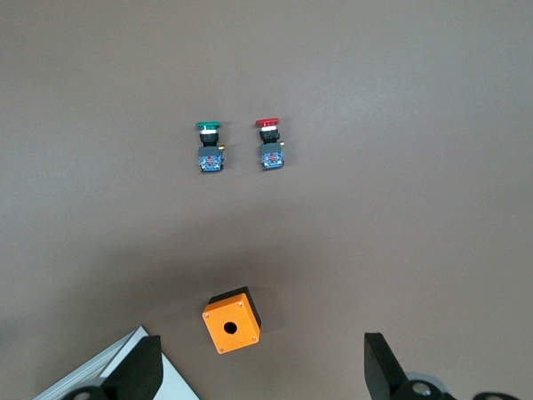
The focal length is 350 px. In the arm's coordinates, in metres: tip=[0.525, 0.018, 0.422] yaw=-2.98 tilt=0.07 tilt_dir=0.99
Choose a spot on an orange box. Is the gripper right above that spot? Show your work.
Orange box: pixel (232, 319)
Going straight down, the gripper lands at: (289, 207)
Gap right in the image ≈ -0.093 m
Gap up in the image ≈ -0.173 m
Image right, in the arm's axes = (cos(yaw), sin(yaw)) = (cos(-2.98), sin(-2.98)) = (-0.987, -0.161)
Image up, in the arm's axes = (-sin(yaw), cos(yaw)) = (0.161, -0.987)
Move = gap right × image right + gap up × image up = -0.093 × (-0.987, -0.161) + (-0.173) × (0.161, -0.987) = (0.064, 0.186) m
New position = tip + move = (0.525, 0.018) + (0.064, 0.186) = (0.589, 0.204) m
Distance to move = √(0.064² + 0.186²) = 0.197 m
Lined up (within 0.02 m)? 0.197 ≥ 0.02, so no
